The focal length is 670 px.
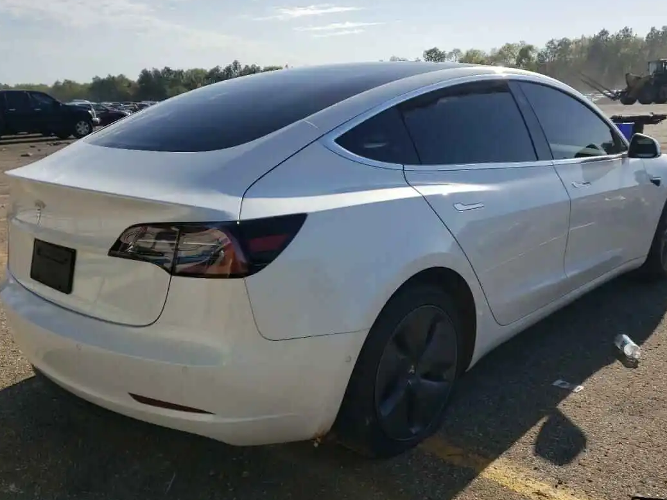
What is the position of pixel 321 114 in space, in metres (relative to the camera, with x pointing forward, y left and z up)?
(2.75, 0.05, 0.56)

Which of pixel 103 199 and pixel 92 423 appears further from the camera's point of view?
pixel 92 423

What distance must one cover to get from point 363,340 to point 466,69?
1741 millimetres

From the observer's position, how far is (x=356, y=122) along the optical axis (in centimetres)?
275

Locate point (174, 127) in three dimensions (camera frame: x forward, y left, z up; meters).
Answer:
(2.90, 0.69, 0.53)

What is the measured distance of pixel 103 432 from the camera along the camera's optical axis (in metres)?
2.98

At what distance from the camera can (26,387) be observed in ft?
11.2

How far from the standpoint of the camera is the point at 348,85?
3080mm

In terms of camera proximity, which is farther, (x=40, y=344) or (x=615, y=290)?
(x=615, y=290)

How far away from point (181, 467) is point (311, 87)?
178 centimetres

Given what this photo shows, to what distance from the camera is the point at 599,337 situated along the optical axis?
4050 mm

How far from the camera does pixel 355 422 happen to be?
2.55 meters

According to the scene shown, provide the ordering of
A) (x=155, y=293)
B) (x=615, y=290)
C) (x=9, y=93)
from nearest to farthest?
(x=155, y=293) → (x=615, y=290) → (x=9, y=93)

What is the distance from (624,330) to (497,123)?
1679mm

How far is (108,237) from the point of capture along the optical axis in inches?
90.7

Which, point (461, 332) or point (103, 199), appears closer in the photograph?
point (103, 199)

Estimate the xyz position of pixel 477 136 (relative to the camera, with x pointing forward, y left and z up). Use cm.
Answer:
(328, -71, 56)

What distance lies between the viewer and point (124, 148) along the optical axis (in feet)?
9.14

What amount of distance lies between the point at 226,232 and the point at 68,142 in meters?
22.0

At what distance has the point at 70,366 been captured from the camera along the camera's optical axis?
246 centimetres

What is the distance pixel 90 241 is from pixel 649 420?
2548 mm

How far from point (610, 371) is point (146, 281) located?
8.46 ft

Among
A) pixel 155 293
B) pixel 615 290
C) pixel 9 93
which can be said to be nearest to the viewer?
pixel 155 293
